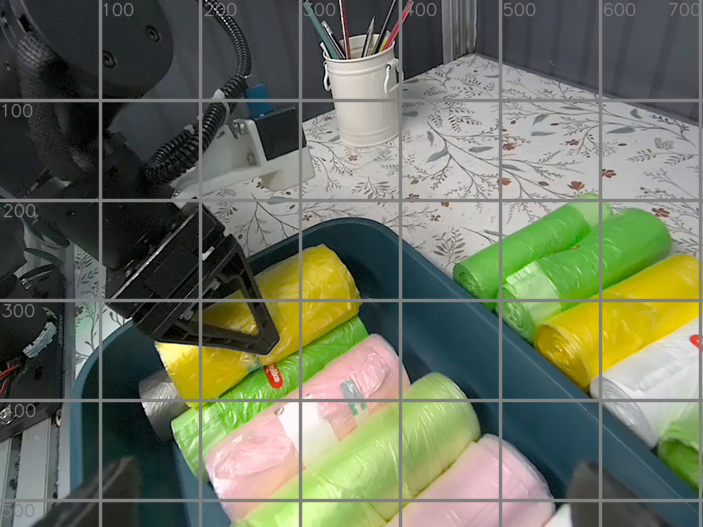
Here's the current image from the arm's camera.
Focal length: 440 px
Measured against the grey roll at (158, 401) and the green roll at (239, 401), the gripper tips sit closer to the green roll.
